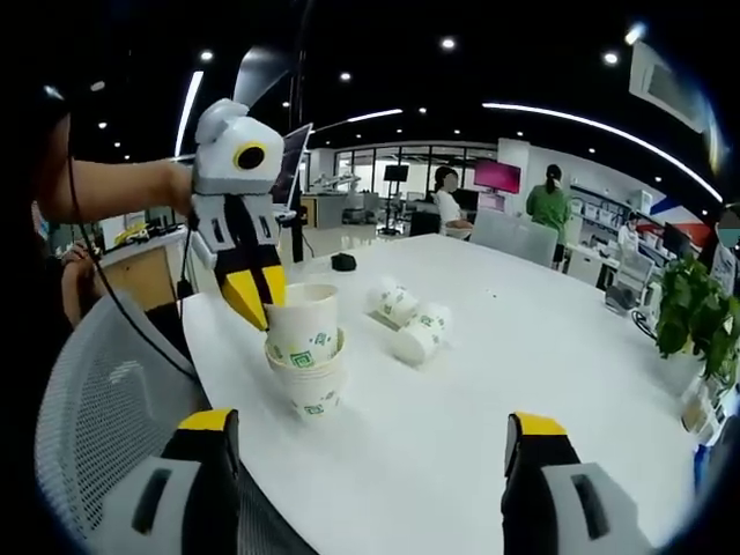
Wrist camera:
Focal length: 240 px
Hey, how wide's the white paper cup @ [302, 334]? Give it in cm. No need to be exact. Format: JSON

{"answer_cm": 5}

